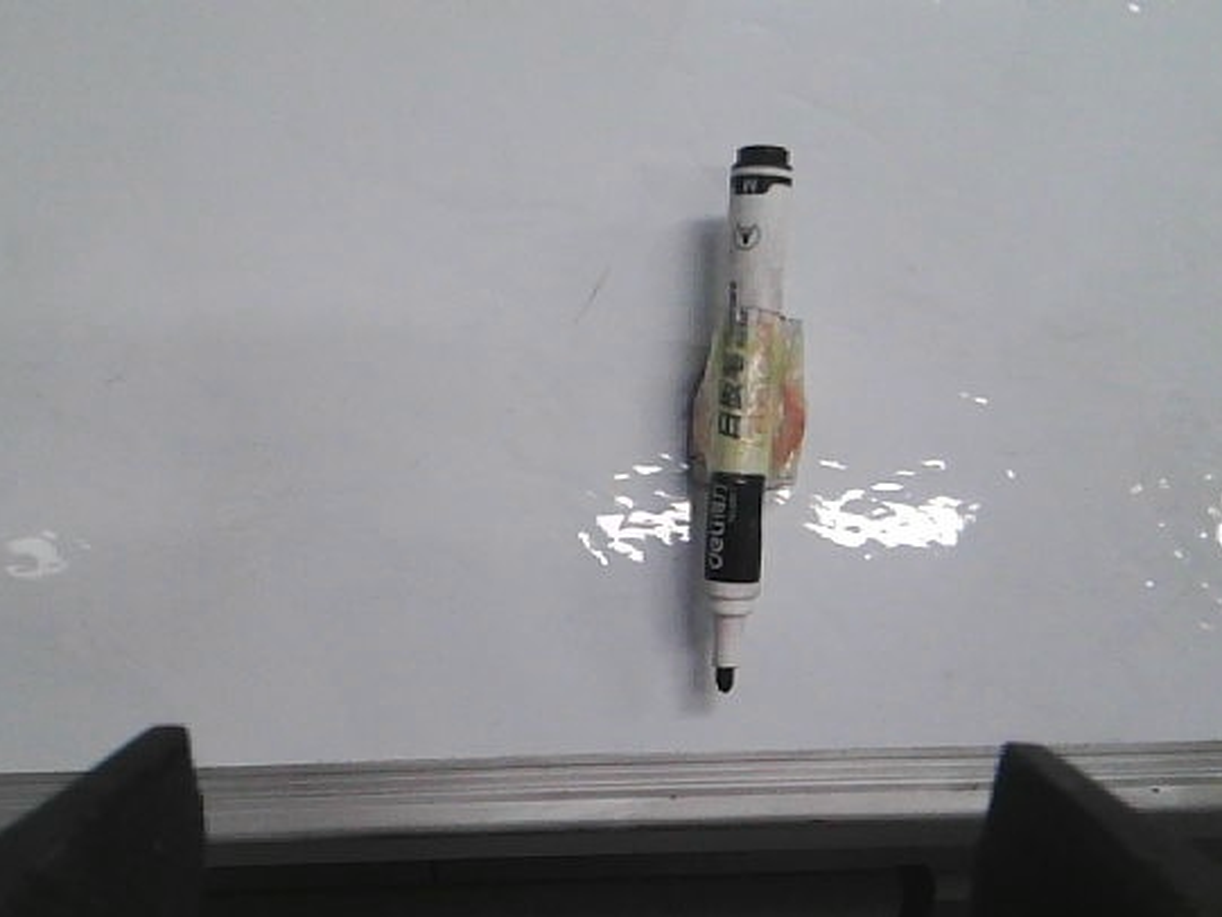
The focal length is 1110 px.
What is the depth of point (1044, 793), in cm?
10.0
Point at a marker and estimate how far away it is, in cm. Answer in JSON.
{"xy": [755, 367], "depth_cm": 27.0}
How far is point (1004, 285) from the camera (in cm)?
30.4
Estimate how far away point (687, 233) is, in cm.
29.7
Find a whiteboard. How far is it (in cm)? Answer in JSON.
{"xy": [292, 315], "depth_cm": 29.0}
